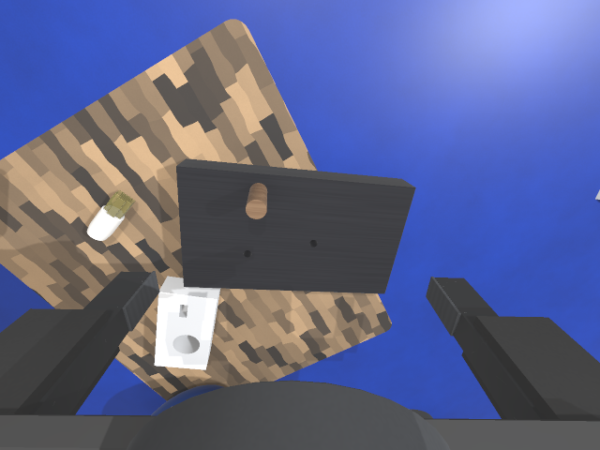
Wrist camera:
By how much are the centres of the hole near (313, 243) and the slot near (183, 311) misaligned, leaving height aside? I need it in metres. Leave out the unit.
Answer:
0.114
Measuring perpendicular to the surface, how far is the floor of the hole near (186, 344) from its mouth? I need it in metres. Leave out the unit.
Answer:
0.016
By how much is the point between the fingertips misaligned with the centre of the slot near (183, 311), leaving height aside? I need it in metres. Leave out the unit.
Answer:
0.118
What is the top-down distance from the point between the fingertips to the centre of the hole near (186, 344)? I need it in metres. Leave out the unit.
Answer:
0.147
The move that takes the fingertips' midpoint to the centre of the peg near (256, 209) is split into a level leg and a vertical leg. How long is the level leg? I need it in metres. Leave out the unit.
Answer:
0.018
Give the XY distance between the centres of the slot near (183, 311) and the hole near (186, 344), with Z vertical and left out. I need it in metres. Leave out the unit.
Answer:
0.035
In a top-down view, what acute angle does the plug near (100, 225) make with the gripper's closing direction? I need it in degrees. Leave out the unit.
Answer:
48
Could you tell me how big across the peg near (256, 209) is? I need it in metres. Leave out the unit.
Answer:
0.011
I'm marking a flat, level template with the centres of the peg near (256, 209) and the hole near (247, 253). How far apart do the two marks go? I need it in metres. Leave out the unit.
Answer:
0.047
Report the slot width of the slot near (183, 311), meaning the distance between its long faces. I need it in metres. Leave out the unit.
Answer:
0.006
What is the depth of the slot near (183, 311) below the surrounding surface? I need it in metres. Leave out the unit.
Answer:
0.011
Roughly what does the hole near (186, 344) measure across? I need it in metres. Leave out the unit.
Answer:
0.021
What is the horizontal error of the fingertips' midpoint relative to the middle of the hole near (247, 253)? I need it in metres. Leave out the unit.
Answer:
0.046
